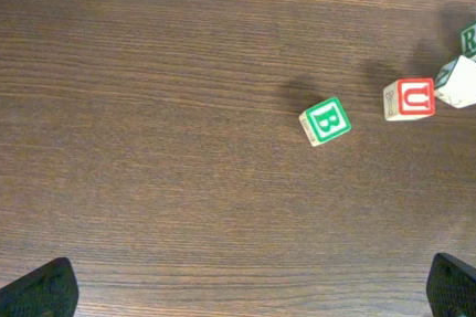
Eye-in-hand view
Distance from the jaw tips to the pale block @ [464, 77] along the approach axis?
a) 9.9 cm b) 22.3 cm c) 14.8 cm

b

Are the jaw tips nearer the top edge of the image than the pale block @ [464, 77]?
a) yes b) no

b

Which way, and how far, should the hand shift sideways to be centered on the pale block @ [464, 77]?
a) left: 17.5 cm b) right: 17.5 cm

b

